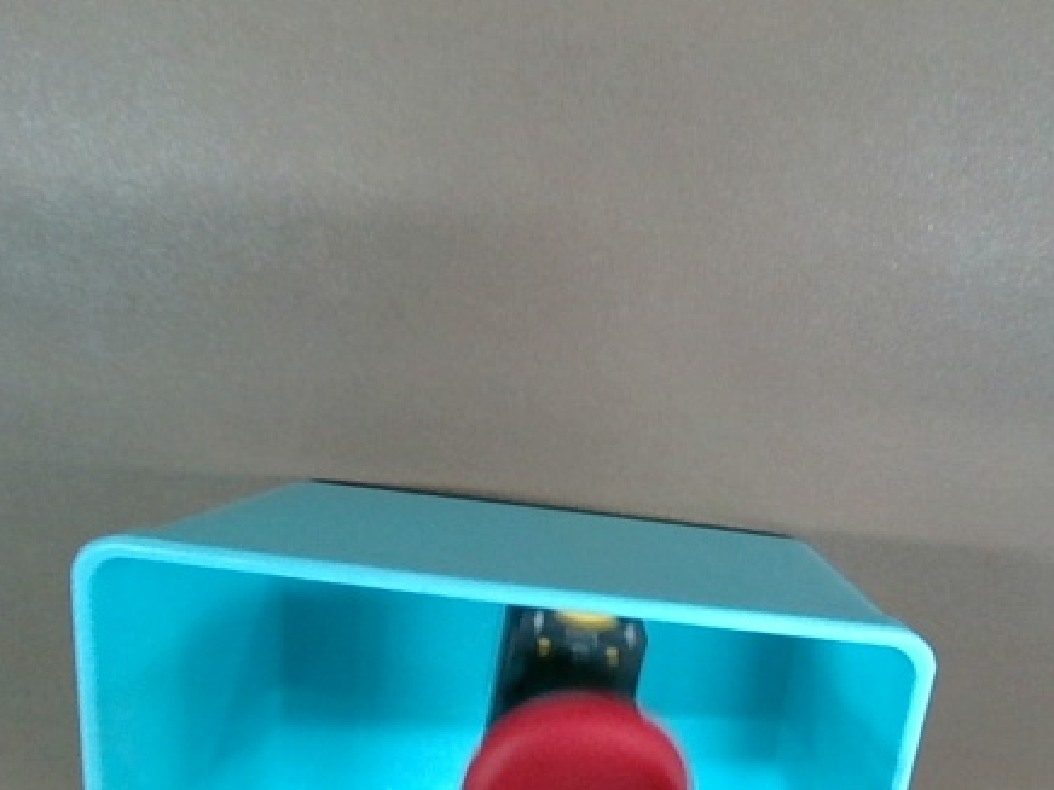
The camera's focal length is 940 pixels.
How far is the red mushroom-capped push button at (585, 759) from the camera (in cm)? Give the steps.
Actual span ≈ 3.3 cm
Edge pixels: (477, 749), (686, 770)
Span in pixels = √((686 - 477)² + (770 - 749)²) = 210 px
Depth = focal length · actual span / span in pixels = 940 · 3.3 / 210 = 14.8 cm
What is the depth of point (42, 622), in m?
0.23
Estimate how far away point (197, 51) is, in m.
0.20
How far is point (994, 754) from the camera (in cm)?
24.0
